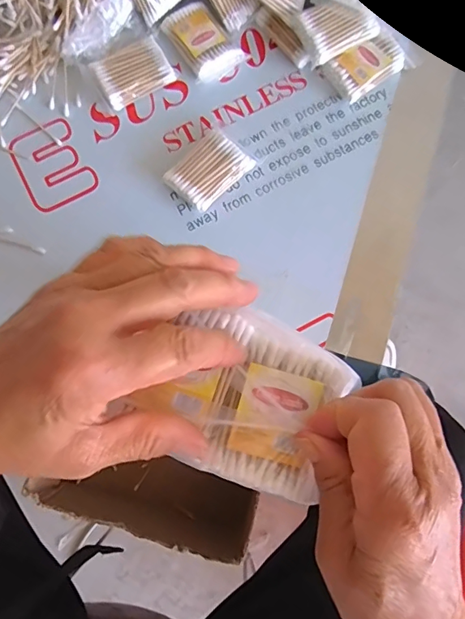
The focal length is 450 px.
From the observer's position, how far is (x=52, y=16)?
46.4 centimetres

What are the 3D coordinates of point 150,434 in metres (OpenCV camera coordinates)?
(-0.036, 0.055, 0.196)

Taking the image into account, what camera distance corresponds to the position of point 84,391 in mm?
168

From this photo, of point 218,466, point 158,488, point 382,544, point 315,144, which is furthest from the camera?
point 158,488

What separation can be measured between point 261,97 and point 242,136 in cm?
5.1

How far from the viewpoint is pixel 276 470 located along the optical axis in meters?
0.22

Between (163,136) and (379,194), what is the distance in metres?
0.23

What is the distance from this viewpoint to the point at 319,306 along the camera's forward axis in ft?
1.45

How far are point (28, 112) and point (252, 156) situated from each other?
0.24 meters

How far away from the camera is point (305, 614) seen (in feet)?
1.10

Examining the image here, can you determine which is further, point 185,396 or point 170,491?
point 170,491

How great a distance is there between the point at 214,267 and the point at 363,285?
0.26 metres

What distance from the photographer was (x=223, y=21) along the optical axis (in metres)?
0.48

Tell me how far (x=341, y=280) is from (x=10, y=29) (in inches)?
17.20

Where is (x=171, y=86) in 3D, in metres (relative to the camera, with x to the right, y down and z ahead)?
(-0.065, -0.237, 0.476)

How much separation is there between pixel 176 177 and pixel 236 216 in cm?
7.1

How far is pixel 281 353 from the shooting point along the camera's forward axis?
0.23m

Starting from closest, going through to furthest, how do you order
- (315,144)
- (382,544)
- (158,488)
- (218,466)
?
(382,544)
(218,466)
(315,144)
(158,488)

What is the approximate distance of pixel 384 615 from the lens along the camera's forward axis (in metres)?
0.18

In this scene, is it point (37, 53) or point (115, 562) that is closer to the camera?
point (37, 53)

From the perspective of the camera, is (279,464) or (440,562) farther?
(279,464)

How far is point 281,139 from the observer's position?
470 millimetres

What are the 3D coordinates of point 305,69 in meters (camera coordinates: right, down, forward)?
(0.078, -0.257, 0.481)
